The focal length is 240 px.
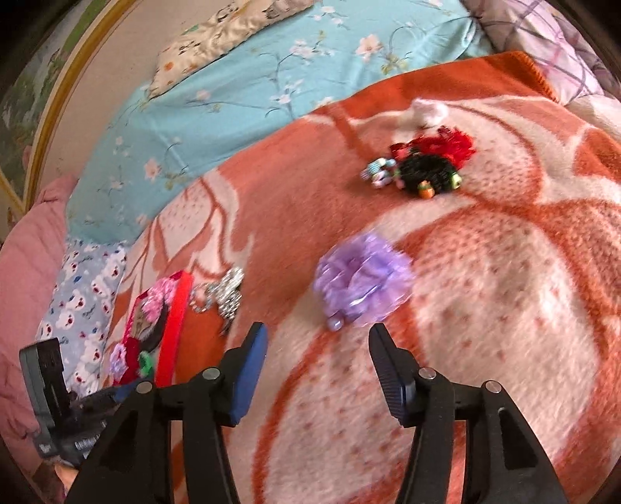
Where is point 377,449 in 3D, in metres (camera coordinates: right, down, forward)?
(0.037, 0.110, 0.108)

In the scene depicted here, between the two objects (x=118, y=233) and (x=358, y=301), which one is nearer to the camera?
(x=358, y=301)

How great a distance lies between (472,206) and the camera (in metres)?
0.177

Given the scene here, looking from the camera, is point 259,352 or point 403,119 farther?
point 403,119

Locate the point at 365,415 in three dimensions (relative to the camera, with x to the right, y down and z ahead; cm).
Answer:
(3.3, 9.7, 13.0)

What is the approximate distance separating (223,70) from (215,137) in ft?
0.526

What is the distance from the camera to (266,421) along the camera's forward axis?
0.163m

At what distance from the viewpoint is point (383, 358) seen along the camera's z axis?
9.3cm

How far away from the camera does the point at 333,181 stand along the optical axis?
30.5 centimetres

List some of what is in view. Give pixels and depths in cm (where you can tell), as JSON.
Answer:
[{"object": "turquoise floral sheet", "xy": [248, 89], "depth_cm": 39.0}, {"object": "purple scrunchie", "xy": [363, 281], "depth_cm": 15.8}, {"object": "bear-print pillow", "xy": [84, 287]}, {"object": "box", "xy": [175, 322], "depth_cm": 32.6}]

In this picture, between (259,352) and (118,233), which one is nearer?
(259,352)

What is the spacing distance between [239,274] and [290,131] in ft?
0.973

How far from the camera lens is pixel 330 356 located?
0.178m

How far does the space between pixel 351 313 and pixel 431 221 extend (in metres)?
0.112

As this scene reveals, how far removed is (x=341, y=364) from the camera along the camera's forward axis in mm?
169

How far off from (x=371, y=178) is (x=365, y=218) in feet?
0.189

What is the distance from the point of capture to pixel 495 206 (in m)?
0.162

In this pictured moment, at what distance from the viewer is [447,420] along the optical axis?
5.0 cm
